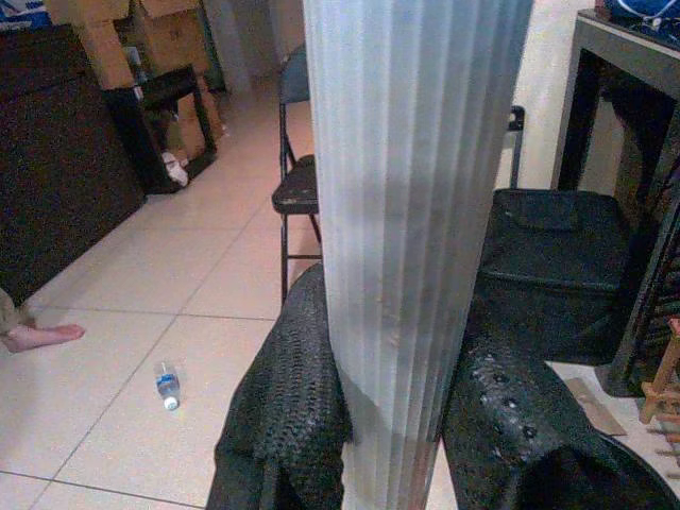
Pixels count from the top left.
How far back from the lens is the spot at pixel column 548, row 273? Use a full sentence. The z-distance from the camera to the spot at pixel column 548, row 273 is 0.915 m.
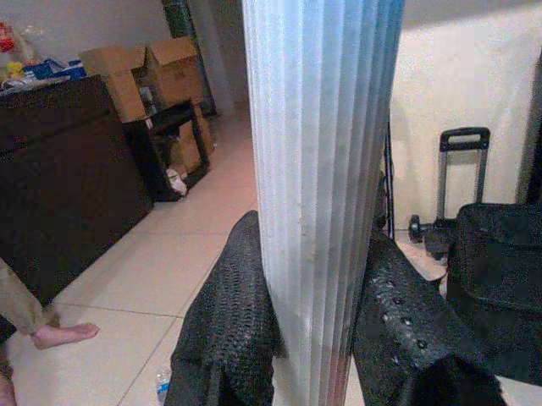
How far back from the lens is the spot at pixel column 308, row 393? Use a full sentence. The z-distance from the camera to the spot at pixel column 308, row 393 is 0.082 m.
